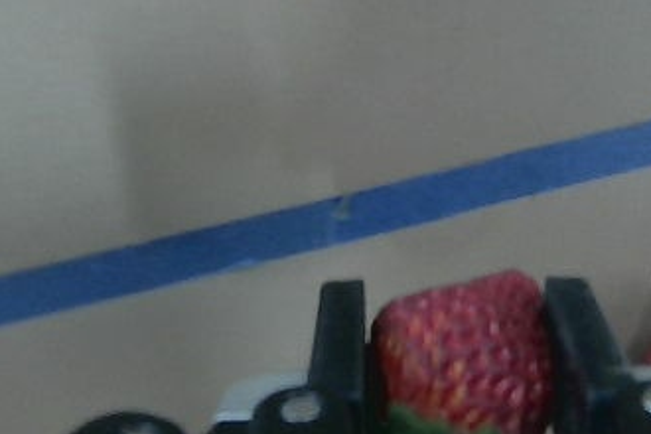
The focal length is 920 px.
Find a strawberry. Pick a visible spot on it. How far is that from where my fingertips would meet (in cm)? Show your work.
Where the fingertips would meet: at (456, 343), depth: about 15.9 cm
Strawberry: at (460, 354), depth: about 13.8 cm
Forward = object depth - fingertip depth = 13.8 - 15.9 = -2.1 cm
Right of the fingertips: about -0.1 cm
Down from the fingertips: about -0.3 cm
Distance = sqrt(forward^2 + right^2 + down^2) = sqrt((-2.1)^2 + (-0.1)^2 + (-0.3)^2) = 2.1 cm
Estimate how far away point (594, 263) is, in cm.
22.8
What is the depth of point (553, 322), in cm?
14.5
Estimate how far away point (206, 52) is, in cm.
19.9
